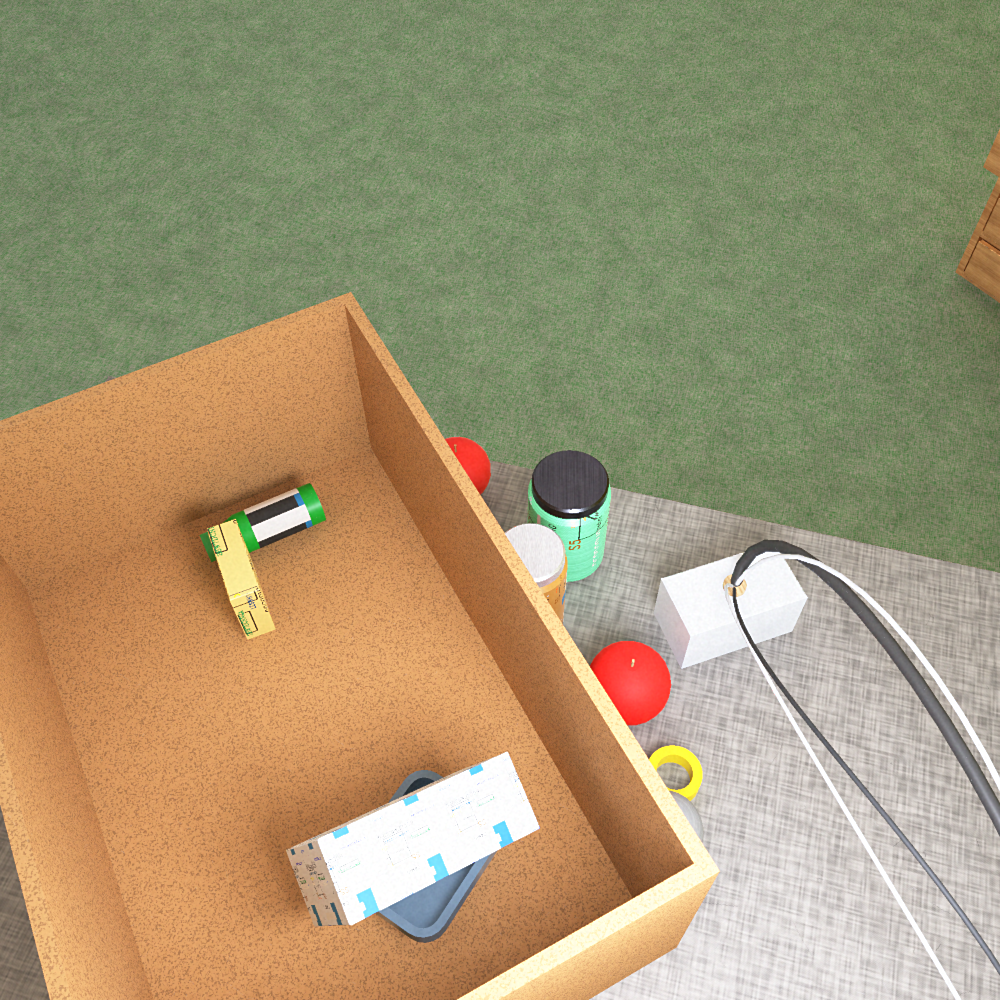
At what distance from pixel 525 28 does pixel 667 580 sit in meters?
2.309

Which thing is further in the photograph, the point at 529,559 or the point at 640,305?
the point at 640,305

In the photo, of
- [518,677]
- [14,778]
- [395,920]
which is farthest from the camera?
[518,677]

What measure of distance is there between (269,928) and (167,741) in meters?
0.198

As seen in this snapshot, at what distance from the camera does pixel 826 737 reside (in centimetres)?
95.2

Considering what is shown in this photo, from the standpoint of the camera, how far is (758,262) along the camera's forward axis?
2298 mm

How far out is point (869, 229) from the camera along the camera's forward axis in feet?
7.727

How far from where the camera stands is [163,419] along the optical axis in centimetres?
96.7

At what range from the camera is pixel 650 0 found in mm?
2907

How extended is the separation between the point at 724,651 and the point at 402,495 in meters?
0.361

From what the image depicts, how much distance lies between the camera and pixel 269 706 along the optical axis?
0.973 metres

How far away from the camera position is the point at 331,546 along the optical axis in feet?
3.521

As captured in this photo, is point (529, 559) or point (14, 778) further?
point (529, 559)

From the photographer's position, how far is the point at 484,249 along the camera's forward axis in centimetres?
233.4

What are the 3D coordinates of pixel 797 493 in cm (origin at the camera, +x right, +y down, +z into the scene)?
(55.3, -1.2, 194.2)

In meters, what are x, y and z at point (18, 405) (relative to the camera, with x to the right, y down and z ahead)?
(-0.963, -0.189, 2.089)

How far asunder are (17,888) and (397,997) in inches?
13.31
